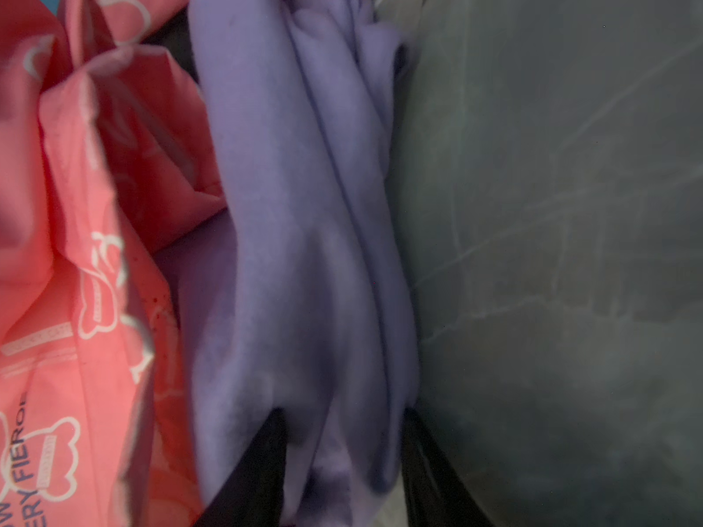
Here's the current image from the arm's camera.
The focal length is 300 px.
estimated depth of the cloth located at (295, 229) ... 0.07m
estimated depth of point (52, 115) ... 0.08m
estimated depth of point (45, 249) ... 0.09m
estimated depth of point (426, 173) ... 0.10m
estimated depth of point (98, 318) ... 0.10m
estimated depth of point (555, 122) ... 0.07m
